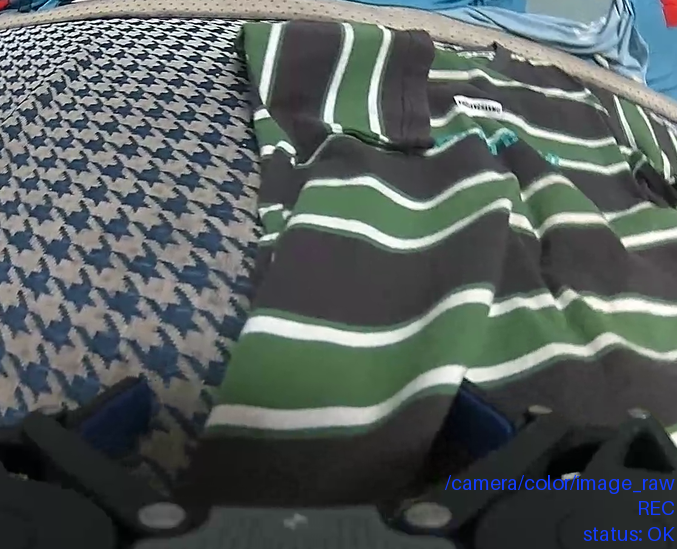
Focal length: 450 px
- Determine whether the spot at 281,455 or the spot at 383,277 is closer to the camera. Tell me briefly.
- The nearer one is the spot at 281,455.
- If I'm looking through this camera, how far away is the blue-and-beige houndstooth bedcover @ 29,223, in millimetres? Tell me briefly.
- Somewhere near 199mm.
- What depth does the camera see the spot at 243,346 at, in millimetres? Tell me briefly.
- I'd estimate 141mm.
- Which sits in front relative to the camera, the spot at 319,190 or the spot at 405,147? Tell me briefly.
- That would be the spot at 319,190.
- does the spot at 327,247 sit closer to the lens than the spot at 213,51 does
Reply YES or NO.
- YES.
